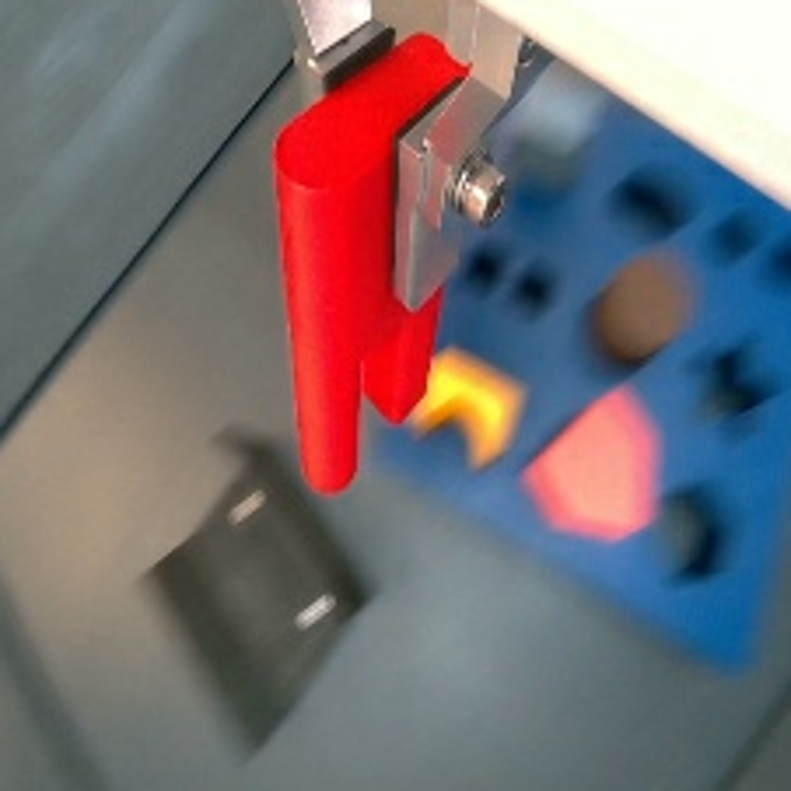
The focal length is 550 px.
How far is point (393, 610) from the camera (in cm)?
38.2
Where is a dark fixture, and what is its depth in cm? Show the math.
Location: (257, 589)
Edges: (180, 626), (327, 537)
Span in the image = sqrt((327 - 180)^2 + (626 - 537)^2) = 172 px
Actual span ≈ 11.4 cm
Depth = focal length * actual span / span in the image = 550 * 11.4 / 172 = 36.5 cm
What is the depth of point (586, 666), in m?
0.35
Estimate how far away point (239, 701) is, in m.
0.36
